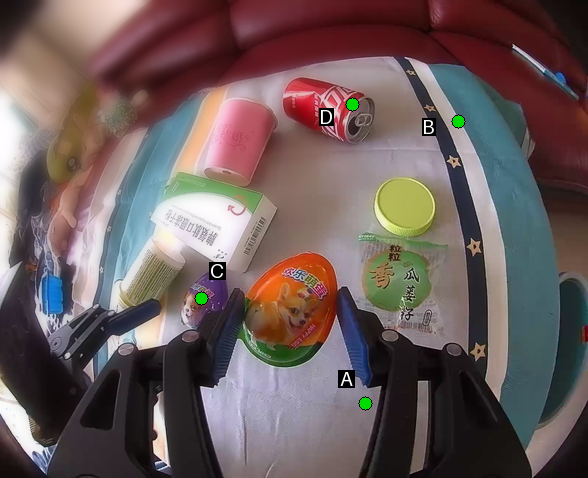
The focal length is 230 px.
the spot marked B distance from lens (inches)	7.5
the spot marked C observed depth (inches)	7.7
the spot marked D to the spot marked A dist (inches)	10.2
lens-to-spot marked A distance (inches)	5.5
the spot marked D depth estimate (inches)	7.0
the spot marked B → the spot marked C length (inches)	13.7
